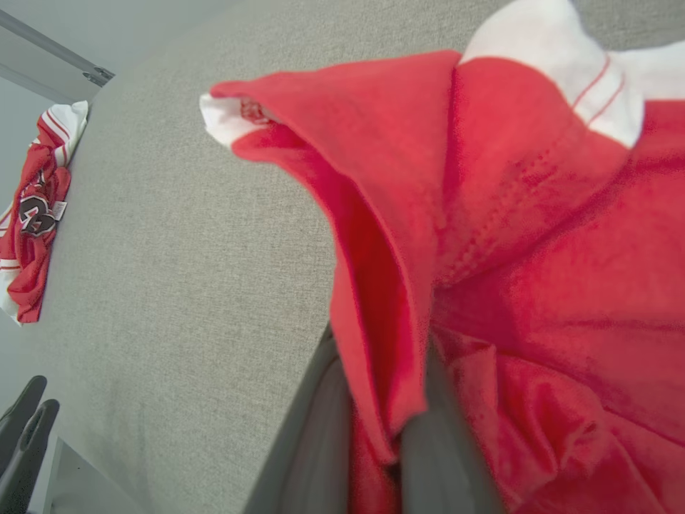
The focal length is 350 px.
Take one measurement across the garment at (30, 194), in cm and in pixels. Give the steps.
Actual span ≈ 27.7 cm
Endpoints: (3, 309), (52, 105)
Span in the image = sqrt((52 - 3)^2 + (309 - 105)^2) = 210 px
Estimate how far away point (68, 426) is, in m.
0.329
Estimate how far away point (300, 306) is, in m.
0.196
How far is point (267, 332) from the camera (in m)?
0.206
